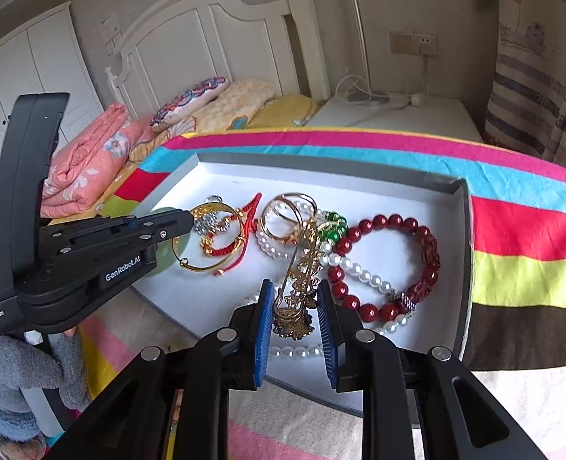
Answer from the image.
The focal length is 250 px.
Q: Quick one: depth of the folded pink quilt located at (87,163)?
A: The depth is 77.1 centimetres.
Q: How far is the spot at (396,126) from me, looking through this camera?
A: 57.5 centimetres.
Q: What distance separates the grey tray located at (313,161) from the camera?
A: Roughly 21.6 centimetres.
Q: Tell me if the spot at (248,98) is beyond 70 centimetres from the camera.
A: Yes.
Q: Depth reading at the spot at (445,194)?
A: The spot at (445,194) sits about 16.1 centimetres away.
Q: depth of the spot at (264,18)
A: Its depth is about 71.3 centimetres.
